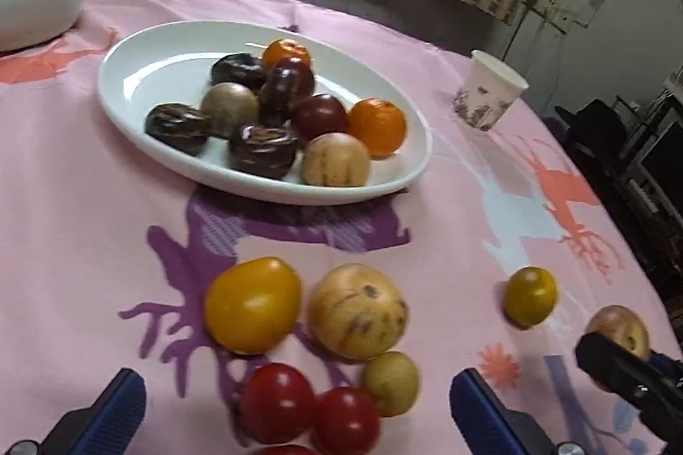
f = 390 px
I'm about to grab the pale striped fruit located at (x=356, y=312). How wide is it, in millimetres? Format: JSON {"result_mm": 44}
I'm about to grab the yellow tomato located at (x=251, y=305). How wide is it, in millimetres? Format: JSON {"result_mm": 43}
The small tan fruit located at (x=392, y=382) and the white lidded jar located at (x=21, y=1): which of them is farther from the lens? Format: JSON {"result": "white lidded jar"}
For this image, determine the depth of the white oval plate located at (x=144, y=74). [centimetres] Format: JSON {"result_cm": 26.3}
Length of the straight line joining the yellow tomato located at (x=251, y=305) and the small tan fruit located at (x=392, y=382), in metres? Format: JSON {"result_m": 0.068}
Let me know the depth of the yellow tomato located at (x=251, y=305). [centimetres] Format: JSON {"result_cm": 14.8}
